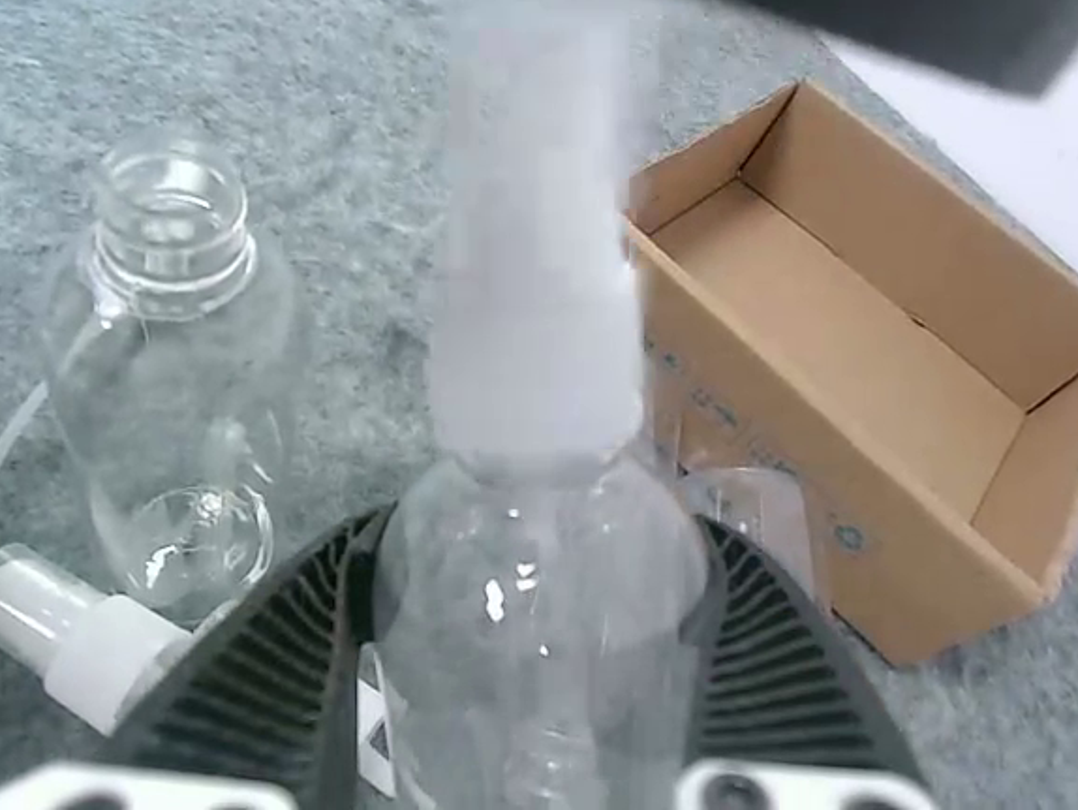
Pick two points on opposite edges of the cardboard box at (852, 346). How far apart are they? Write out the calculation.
Actual size ≈ 15.7 cm
Edge pixels: (655, 162), (1071, 550)
Size in the image = sqrt((1071 - 655)^2 + (550 - 162)^2) = 569 px
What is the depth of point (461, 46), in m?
0.33
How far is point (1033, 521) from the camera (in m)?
0.23
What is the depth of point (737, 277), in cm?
30.7
